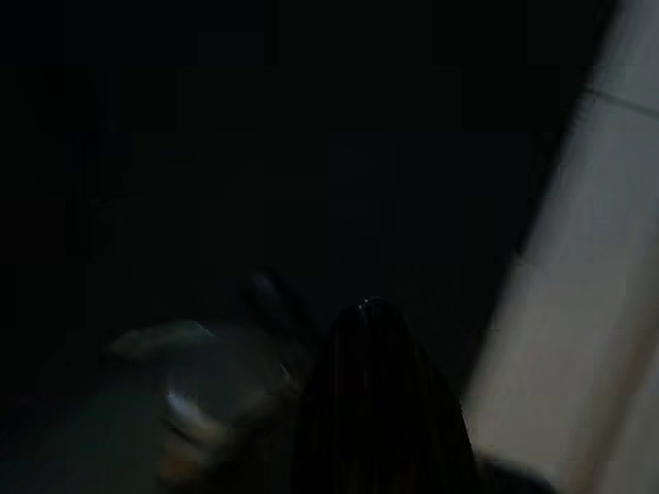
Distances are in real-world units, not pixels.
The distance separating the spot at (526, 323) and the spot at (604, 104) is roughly 365 mm.
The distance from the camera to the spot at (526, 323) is 659 mm.
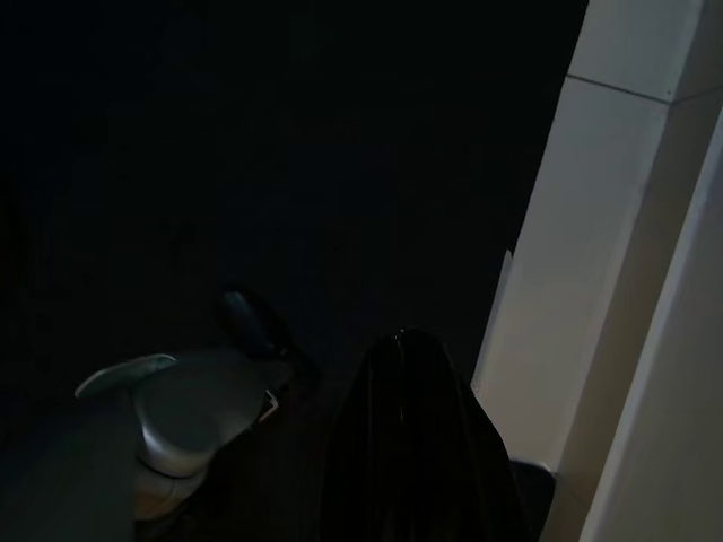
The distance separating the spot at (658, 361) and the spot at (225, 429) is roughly 535 mm.
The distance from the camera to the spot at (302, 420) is 708 mm.
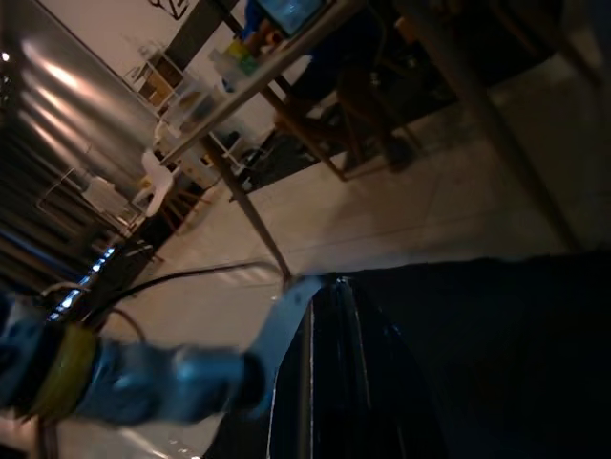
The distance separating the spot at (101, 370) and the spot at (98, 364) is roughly 4 mm.
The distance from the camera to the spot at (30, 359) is 246 mm.
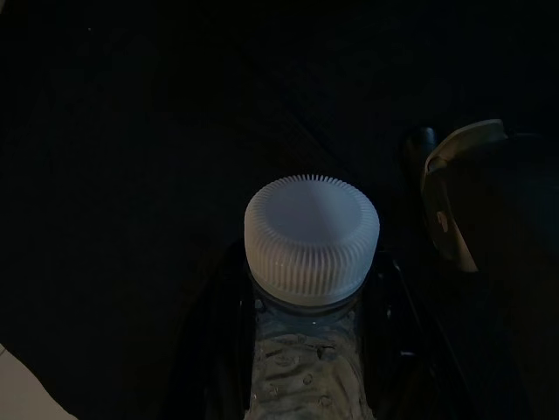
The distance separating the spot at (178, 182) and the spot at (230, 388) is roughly 518 mm.
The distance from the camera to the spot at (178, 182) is 557 mm.
